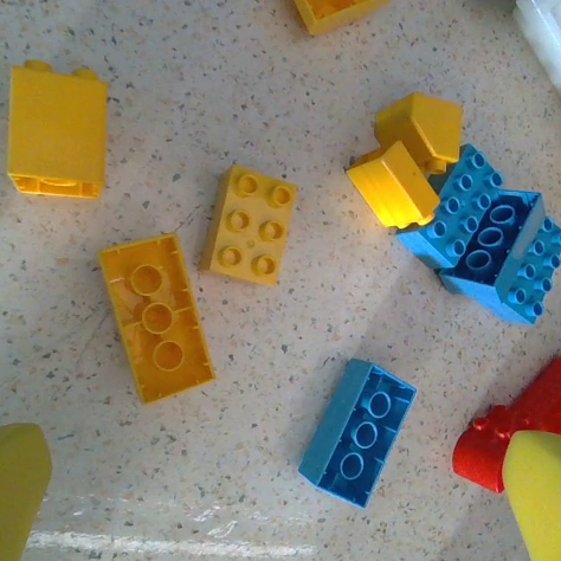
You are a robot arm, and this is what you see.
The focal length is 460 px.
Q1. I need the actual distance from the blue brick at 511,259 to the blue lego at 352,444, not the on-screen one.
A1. 12.9 cm.

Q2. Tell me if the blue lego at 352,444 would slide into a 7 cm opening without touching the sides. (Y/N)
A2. Y.

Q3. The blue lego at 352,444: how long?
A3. 6.4 cm.

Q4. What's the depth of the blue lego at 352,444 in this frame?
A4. 22.6 cm.

